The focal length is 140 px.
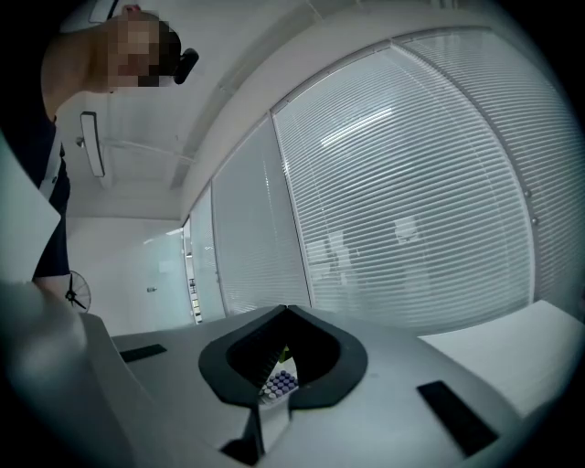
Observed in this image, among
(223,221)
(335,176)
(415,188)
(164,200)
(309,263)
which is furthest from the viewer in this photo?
(164,200)

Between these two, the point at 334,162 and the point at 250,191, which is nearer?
the point at 334,162

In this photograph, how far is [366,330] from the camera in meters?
0.490

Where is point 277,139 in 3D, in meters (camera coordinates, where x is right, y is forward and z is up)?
(-0.098, 0.814, 0.637)

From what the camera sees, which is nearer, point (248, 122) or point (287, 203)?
point (287, 203)

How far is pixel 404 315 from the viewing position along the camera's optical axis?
1.328 feet

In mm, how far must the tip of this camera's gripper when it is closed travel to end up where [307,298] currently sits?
645

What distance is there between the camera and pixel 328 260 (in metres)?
0.615

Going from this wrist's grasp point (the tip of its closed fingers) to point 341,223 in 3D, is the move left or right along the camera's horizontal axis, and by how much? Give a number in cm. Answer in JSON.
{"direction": "right", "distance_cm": 22.1}

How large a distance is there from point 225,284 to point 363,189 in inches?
52.23

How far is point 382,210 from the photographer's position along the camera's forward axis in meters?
0.474

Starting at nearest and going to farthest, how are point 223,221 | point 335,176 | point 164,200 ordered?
point 335,176
point 223,221
point 164,200

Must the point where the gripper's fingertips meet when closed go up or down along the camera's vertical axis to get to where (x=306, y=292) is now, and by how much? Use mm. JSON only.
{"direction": "down", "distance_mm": 245}

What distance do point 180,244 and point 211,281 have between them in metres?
1.677

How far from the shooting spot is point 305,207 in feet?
2.261

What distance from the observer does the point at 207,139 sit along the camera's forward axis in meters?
1.625

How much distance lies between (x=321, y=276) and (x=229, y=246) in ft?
2.759

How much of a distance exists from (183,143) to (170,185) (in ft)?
3.813

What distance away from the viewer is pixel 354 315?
53.0 cm

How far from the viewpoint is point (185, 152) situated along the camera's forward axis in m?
1.797

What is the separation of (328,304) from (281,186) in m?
0.689

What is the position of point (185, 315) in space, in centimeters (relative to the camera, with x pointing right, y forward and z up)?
(-207.5, 205.4, -157.8)

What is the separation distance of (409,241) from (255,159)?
1060 mm

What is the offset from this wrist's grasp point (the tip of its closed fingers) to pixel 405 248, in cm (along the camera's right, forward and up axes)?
(42.3, 31.6, 0.3)

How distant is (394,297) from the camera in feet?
1.434

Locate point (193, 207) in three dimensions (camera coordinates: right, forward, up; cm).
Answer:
(-152.9, 185.7, 41.3)
